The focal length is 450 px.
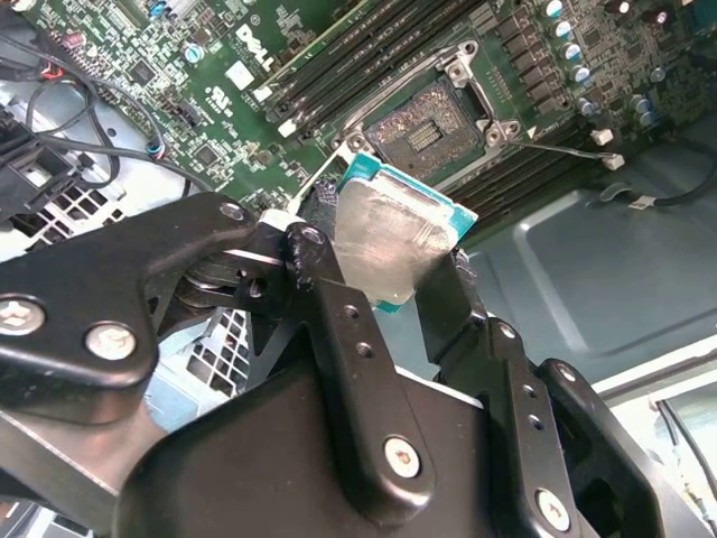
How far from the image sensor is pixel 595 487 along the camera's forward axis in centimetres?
9.3

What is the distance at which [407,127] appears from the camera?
27.3 cm

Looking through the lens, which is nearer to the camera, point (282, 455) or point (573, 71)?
point (282, 455)

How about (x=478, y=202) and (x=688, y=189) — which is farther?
(x=478, y=202)

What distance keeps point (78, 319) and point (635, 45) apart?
0.299m

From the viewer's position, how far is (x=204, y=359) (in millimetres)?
318

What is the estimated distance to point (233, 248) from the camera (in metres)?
0.102

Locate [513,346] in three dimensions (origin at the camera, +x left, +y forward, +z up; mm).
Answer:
(-40, 112, -20)

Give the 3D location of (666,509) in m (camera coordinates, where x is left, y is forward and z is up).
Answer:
(-0.057, 0.081, -0.045)

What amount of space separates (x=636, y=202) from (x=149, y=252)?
274mm

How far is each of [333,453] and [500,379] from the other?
4.6cm

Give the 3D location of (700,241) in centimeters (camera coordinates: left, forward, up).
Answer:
(-17.2, 22.0, 1.3)

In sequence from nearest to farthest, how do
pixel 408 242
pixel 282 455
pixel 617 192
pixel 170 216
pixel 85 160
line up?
pixel 282 455, pixel 170 216, pixel 408 242, pixel 617 192, pixel 85 160

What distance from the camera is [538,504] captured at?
6.6cm

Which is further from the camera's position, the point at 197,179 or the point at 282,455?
the point at 197,179

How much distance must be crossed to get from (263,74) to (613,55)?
0.201 meters

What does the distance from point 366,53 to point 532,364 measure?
7.98 inches

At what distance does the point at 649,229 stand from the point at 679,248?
2.4 centimetres

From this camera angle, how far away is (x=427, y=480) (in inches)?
2.41

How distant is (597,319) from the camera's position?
0.226m

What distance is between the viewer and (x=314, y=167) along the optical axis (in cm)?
29.3

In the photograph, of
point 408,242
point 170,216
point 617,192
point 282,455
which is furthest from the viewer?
point 617,192

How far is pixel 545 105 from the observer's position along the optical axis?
0.261 meters
